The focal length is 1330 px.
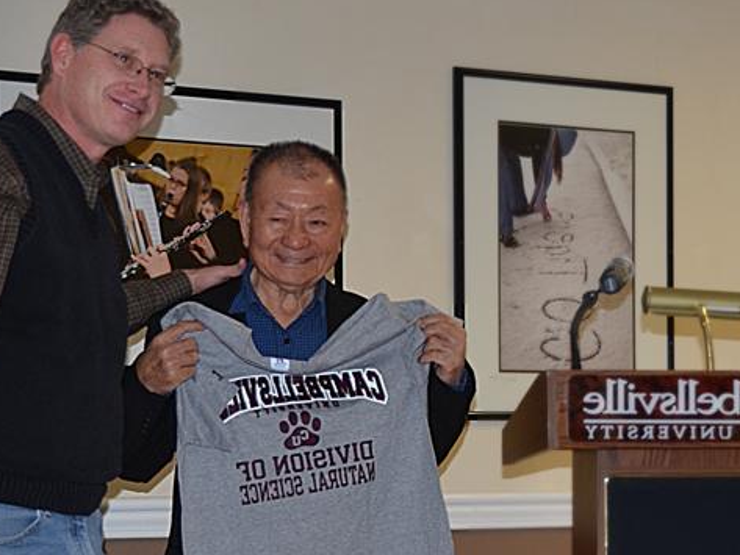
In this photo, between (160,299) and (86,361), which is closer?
(86,361)

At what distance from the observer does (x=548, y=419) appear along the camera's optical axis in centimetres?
221

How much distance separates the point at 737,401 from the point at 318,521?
2.43 ft

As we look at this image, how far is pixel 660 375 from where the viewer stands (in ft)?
7.31

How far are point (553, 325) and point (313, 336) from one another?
54.8 inches

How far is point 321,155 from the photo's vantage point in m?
2.45

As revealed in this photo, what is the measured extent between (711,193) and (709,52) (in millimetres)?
417

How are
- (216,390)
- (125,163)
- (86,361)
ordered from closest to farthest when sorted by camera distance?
(86,361) < (216,390) < (125,163)

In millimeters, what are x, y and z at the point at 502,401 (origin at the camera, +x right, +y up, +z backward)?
(360, -335, -3619)

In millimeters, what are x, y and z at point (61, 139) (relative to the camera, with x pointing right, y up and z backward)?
(-468, 209, -2022)

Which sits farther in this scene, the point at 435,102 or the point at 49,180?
the point at 435,102

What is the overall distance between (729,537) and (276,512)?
2.57 ft

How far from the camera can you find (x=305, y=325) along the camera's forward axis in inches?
96.0

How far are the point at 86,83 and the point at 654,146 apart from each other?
2171mm

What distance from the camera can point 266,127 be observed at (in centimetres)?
339

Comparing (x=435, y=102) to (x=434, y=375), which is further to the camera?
(x=435, y=102)

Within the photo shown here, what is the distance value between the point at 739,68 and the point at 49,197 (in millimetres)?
2646

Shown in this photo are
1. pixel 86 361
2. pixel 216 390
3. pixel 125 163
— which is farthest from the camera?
pixel 125 163

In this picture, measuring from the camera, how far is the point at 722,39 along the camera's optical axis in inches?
156

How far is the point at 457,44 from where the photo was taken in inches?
143

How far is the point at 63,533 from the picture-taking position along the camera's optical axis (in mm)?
1921

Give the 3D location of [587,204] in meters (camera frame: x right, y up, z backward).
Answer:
(0.61, 0.20, -3.73)

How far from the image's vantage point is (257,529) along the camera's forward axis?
2278 millimetres
